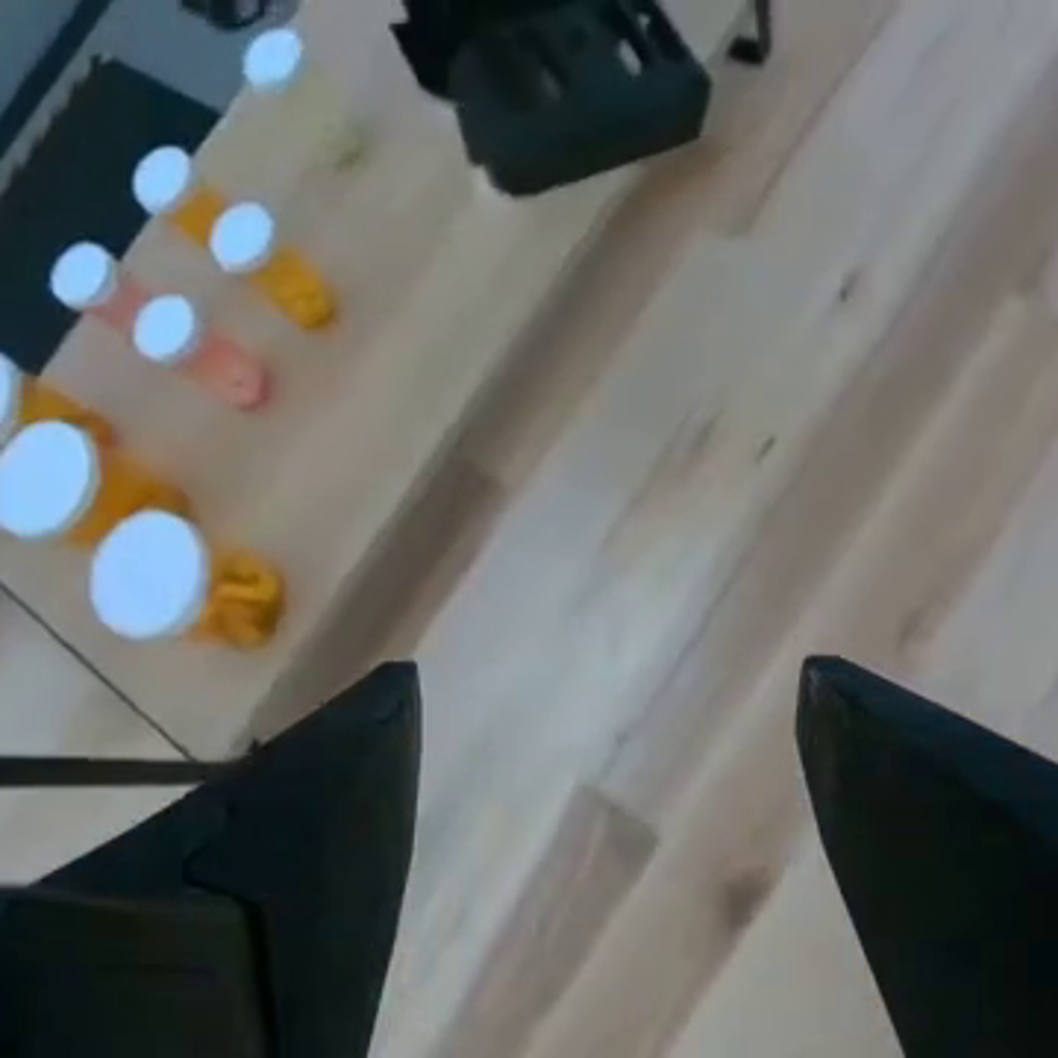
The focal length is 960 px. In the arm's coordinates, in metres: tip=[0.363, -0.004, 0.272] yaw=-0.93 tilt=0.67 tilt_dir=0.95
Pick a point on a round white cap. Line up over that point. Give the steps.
Round white cap: at (148, 583)
Where the gripper would land: (719, 783)
Gap right in the image ≈ -0.188 m
Gap up in the image ≈ 0.066 m
Image right, in the arm's axes = (cos(yaw), sin(yaw)) = (cos(-0.93), sin(-0.93)) = (0.598, -0.802)
Image up, in the arm's axes = (-sin(yaw), cos(yaw)) = (0.802, 0.598)
Move = gap right × image right + gap up × image up = -0.188 × (0.598, -0.802) + 0.066 × (0.802, 0.598) = (-0.059, 0.190) m
New position = tip + move = (0.363, -0.004) + (-0.059, 0.190) = (0.304, 0.186) m
Distance to move = √((-0.059)² + 0.190²) = 0.199 m
Lined up already (within 0.02 m)? 0.199 ≥ 0.02, so no
